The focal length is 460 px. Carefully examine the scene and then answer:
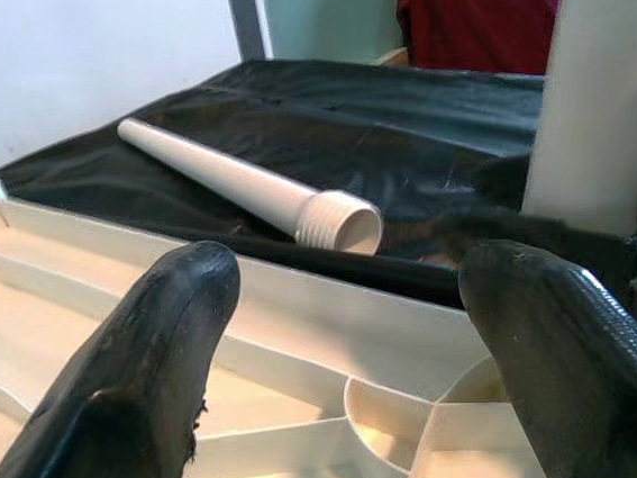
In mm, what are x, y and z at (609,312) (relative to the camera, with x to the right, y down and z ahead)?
(42, 11, 65)

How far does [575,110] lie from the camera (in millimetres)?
141

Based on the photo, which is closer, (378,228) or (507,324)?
(507,324)

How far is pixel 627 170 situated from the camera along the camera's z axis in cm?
14.1

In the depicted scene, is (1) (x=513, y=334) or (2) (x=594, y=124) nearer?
(1) (x=513, y=334)

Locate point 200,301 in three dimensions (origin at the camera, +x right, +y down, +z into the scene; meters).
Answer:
(-0.021, 0.011, 0.079)

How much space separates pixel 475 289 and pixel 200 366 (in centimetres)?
5.6

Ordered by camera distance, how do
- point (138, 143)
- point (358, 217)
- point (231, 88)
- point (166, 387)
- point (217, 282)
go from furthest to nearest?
1. point (231, 88)
2. point (138, 143)
3. point (358, 217)
4. point (217, 282)
5. point (166, 387)

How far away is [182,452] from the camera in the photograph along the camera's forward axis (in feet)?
0.236

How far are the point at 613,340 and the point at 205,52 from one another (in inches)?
37.43

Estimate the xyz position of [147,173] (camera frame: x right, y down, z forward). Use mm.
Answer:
(-203, -77, 532)

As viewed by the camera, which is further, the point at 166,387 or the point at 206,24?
the point at 206,24

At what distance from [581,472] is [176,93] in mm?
830

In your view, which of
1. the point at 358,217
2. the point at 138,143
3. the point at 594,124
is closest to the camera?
the point at 594,124

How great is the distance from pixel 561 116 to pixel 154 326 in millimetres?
140

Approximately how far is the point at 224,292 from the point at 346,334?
116 millimetres

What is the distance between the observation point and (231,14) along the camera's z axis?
36.09 inches

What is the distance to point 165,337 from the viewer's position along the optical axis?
0.065 metres

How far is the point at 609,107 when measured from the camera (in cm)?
13.5

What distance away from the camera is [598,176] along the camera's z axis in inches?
5.68

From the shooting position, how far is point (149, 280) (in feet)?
0.244

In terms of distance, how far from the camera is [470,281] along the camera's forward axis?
0.096 m

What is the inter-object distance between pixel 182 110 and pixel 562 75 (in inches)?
25.20
